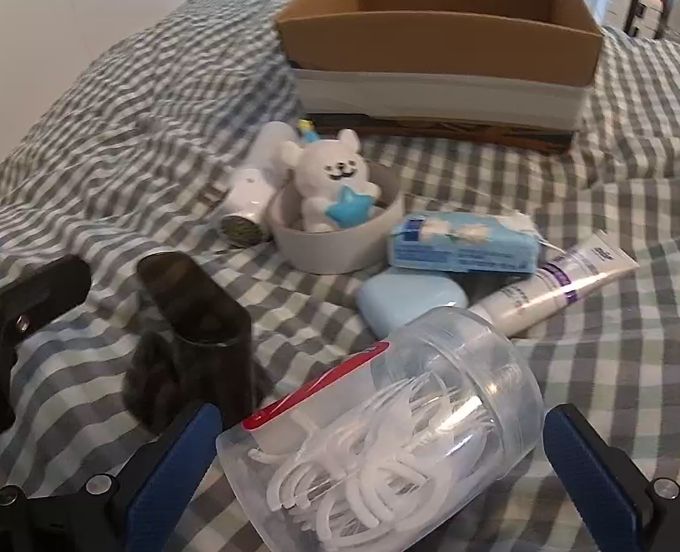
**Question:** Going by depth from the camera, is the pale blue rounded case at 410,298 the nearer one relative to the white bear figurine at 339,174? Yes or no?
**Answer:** Yes.

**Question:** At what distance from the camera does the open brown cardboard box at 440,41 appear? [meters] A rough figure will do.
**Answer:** Roughly 0.20 m.

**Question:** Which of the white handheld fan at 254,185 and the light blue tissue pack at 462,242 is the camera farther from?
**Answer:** The white handheld fan.

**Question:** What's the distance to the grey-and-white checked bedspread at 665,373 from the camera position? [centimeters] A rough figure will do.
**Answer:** Roughly 10 cm.

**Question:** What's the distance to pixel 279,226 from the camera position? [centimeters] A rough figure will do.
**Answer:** Roughly 22 cm.

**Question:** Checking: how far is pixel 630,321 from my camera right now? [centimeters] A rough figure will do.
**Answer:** Roughly 13 cm.

